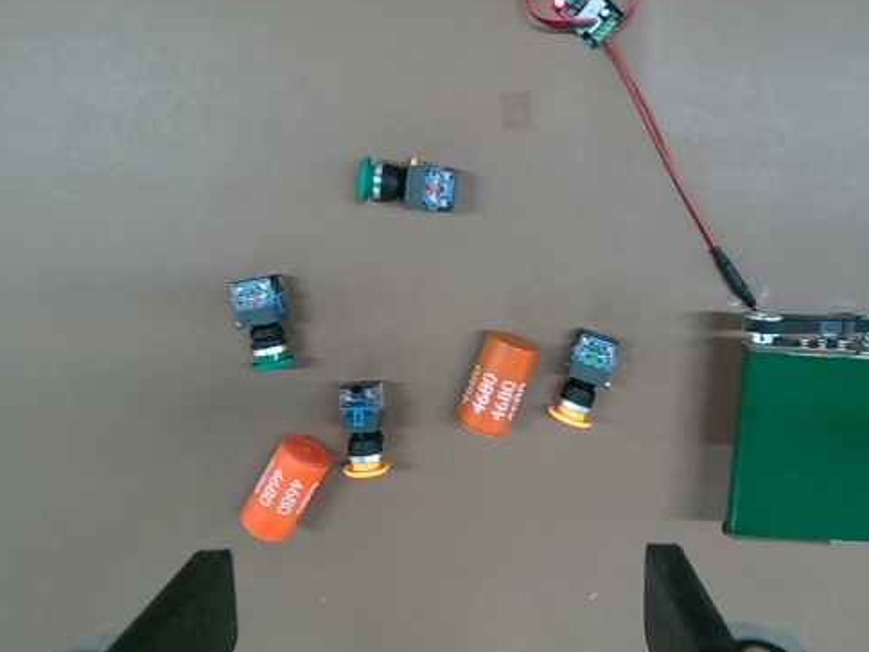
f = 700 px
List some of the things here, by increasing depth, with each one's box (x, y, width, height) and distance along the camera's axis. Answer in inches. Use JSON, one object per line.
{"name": "orange cylinder", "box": [458, 332, 81, 106], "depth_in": 22.2}
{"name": "orange cylinder", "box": [241, 435, 91, 107], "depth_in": 22.9}

